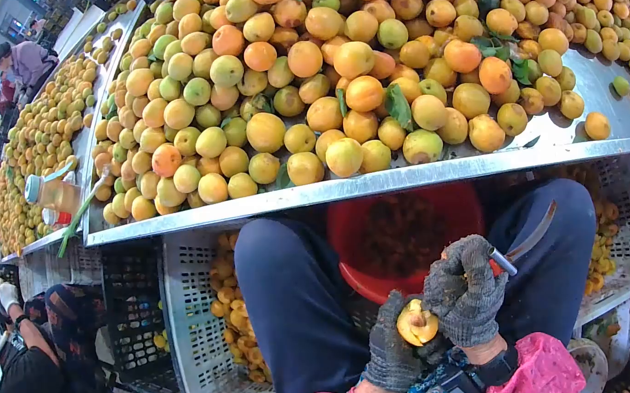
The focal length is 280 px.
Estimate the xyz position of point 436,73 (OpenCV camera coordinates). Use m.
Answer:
(0.168, -0.181, 0.352)

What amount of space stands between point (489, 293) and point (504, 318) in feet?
0.434

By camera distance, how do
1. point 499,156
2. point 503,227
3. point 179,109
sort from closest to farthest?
point 499,156 → point 503,227 → point 179,109

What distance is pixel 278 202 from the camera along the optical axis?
0.358 meters

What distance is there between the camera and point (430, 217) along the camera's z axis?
71.8 cm

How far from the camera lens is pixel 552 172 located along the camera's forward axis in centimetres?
51.7

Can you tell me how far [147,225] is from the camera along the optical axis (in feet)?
1.456

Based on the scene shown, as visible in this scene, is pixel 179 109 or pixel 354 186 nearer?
pixel 354 186

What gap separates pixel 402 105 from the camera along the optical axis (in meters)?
0.323

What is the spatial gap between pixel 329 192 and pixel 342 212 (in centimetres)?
24.6

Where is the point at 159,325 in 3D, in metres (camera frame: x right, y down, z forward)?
(-0.629, 0.482, 0.898)

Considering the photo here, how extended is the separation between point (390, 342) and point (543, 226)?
8.02 inches

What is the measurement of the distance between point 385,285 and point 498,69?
0.468 metres

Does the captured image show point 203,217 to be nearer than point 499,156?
No

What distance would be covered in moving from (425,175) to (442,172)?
0.022 metres

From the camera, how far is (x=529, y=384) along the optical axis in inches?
7.27

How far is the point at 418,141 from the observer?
0.333 m

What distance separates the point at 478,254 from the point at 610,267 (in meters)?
0.690

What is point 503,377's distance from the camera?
208 millimetres

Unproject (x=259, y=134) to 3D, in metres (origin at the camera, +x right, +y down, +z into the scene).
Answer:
(-0.082, -0.088, 0.396)

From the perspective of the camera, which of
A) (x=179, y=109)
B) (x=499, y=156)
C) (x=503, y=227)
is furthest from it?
(x=179, y=109)

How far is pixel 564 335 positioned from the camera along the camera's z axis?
221mm

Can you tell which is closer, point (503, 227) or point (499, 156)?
point (499, 156)
